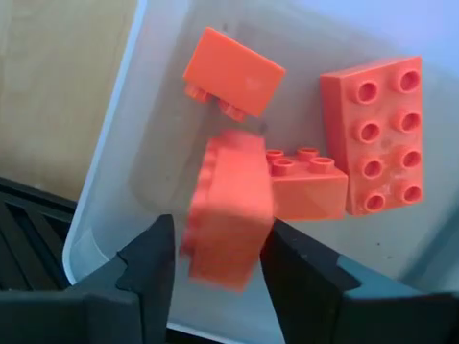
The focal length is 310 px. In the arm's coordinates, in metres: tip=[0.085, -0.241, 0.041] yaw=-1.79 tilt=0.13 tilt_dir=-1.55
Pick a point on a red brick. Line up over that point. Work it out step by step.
Red brick: pixel (229, 221)
Spot straight below the gripper: (212, 230)
Offset right in the image ~ 0.000 m
Offset up in the image ~ 0.013 m
Image right, in the arm's axes = (cos(yaw), sin(yaw)) = (cos(-1.79), sin(-1.79)) = (-0.217, -0.976)
Image up, in the arm's axes = (-sin(yaw), cos(yaw)) = (0.976, -0.217)
Move = offset right * image right + offset up * image up = 0.000 * (-0.217, -0.976) + 0.013 * (0.976, -0.217) = (0.013, -0.003) m
Goal = tip + move = (0.085, -0.241) + (0.013, -0.003) = (0.098, -0.244) m
Distance to move = sqrt(0.013**2 + (-0.003)**2) = 0.013 m
Lined up before the move (within 0.02 m)? 0.013 < 0.02, so yes
